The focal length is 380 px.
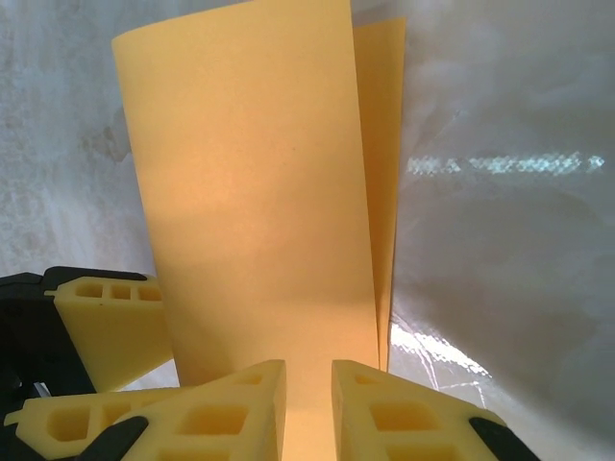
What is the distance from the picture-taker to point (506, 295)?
0.088 m

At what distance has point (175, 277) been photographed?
116mm

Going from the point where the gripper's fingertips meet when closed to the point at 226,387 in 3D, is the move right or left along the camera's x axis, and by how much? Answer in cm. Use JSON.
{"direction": "left", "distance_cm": 1.7}

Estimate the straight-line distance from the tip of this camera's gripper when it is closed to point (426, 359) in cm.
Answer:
3.4

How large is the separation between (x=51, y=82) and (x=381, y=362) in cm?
27.1

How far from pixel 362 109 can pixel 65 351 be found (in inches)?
5.35

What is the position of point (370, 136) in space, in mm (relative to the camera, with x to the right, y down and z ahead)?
(17, -27, 105)

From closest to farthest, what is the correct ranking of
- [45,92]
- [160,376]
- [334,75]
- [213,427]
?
[213,427], [334,75], [160,376], [45,92]

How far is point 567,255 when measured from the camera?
78mm

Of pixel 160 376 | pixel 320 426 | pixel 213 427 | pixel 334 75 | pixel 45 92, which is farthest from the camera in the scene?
pixel 45 92

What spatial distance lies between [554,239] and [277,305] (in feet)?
0.252

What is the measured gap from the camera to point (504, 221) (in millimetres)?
85

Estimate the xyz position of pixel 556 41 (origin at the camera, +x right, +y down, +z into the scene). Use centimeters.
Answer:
(4.9, -3.8, 7.3)

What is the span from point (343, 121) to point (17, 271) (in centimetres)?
46.9

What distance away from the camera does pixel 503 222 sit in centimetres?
8.5

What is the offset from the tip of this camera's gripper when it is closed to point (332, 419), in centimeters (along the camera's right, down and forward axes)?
(0.7, 2.7, 3.3)

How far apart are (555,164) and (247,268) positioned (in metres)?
0.082

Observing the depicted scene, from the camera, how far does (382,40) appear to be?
95 millimetres

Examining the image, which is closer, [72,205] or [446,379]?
[446,379]

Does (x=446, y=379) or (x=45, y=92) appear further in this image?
(x=45, y=92)

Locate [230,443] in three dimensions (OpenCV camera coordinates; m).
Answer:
(-0.012, 0.032, 0.057)

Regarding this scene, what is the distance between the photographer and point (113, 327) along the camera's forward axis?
144mm

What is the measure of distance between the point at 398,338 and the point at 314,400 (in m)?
0.039

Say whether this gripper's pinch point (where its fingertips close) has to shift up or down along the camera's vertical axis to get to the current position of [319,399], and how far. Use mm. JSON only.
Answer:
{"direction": "down", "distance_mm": 19}

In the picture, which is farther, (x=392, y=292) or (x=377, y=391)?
(x=392, y=292)

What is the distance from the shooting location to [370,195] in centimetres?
10.9

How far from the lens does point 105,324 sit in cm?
14.2
